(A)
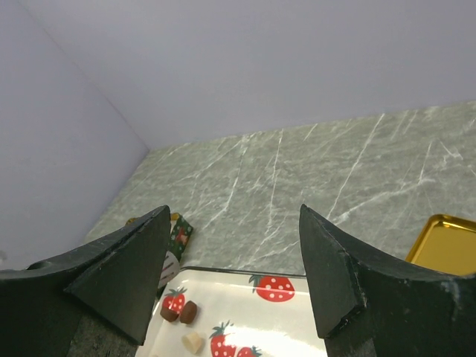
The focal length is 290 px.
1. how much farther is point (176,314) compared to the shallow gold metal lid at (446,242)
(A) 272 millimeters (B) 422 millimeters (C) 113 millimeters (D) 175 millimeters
C
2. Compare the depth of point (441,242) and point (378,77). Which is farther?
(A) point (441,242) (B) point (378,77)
B
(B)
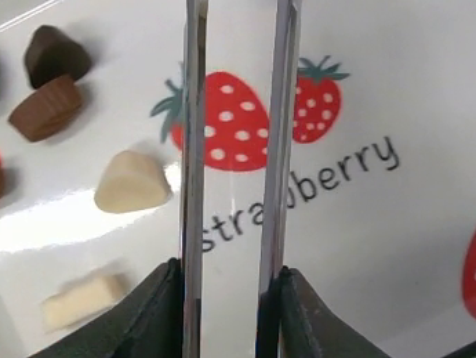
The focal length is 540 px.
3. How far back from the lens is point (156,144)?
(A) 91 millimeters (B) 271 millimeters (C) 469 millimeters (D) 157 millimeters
B
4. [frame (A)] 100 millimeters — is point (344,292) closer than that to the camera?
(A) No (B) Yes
B
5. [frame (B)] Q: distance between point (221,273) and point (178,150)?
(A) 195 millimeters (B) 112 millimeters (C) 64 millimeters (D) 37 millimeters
C
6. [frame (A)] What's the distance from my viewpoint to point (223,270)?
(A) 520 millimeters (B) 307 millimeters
A
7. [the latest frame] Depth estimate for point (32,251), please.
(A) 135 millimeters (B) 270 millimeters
B
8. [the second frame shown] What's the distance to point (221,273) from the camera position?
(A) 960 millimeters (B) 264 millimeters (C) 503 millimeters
B
